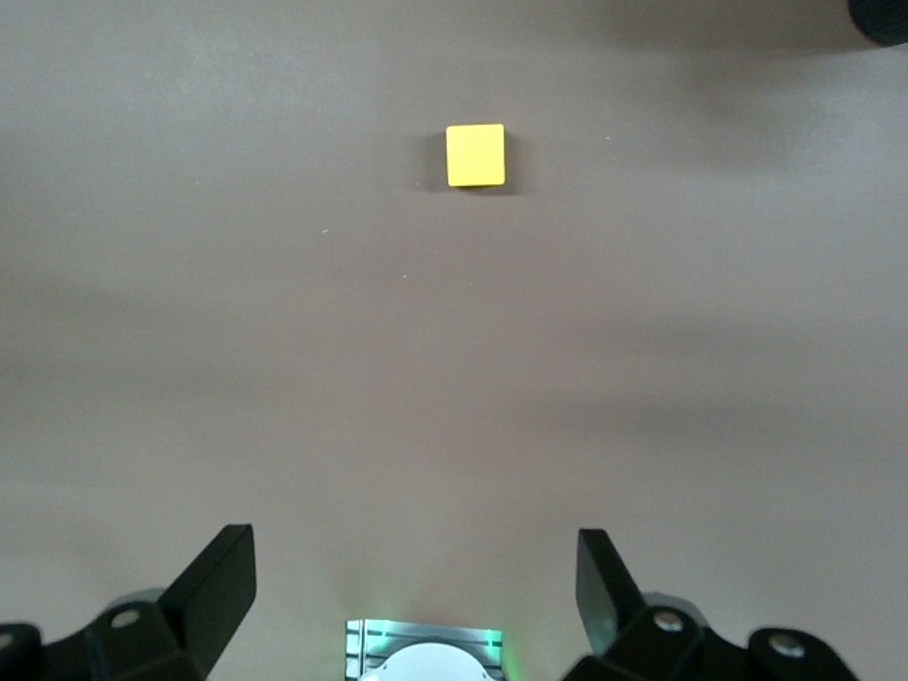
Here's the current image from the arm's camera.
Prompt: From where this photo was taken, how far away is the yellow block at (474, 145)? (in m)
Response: Looks like 0.469m.

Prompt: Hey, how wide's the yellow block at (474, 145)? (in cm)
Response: Around 4.9cm across.

